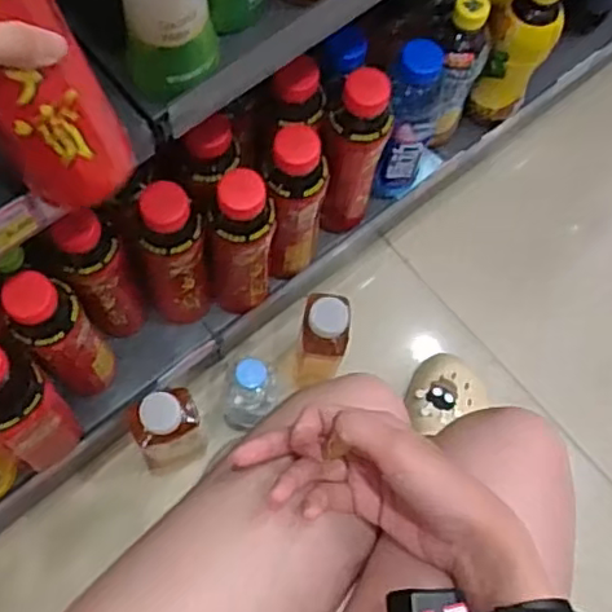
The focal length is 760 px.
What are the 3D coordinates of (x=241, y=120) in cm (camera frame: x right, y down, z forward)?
(-5.9, -16.8, 69.2)

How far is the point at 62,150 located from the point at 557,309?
786 millimetres

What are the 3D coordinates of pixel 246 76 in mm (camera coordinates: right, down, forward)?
(-41, -155, 516)

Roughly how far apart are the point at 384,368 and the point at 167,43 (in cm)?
64.1

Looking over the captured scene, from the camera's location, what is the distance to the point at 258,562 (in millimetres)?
391

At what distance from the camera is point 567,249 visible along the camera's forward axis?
3.346ft

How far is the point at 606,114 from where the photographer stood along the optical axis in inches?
42.38

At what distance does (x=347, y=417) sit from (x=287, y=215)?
0.356 meters

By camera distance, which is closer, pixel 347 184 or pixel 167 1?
pixel 167 1

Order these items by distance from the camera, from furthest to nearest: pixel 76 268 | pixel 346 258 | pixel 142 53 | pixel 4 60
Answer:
1. pixel 346 258
2. pixel 76 268
3. pixel 142 53
4. pixel 4 60

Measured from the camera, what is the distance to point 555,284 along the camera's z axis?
1.020 meters

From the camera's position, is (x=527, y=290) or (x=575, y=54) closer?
(x=575, y=54)

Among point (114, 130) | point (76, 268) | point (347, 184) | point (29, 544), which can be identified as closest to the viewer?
point (114, 130)

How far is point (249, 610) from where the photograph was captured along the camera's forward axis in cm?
38.0

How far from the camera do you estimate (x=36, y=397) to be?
621 millimetres

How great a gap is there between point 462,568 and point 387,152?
0.509 meters

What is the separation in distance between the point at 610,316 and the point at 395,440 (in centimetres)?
71.9

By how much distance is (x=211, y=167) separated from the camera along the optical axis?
0.666 metres

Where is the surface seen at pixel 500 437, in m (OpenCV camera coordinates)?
(0.115, 0.079, 0.455)

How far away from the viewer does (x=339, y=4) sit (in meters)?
0.531

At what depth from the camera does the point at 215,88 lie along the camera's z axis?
503mm

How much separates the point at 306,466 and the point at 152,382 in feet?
1.378

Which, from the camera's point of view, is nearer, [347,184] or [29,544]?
[347,184]
